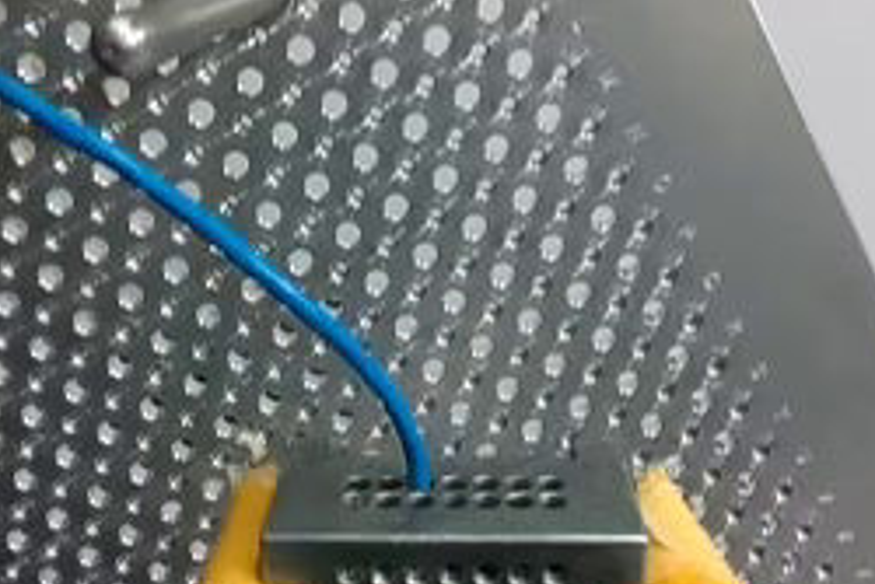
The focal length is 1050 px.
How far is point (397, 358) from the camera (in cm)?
39.0
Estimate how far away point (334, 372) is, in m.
0.389
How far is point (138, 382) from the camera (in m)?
0.393
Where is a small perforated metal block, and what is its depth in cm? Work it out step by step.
Position in the image: (519, 536)
Opposite edges: (267, 533), (645, 542)
Size in pixels = √((645 − 267)² + (542 − 533)²) = 378 px
Real size ≈ 3.9 cm
Distance from the camera = focal length × real size / size in pixels = 1050 × 3.9 / 378 = 10.8 cm
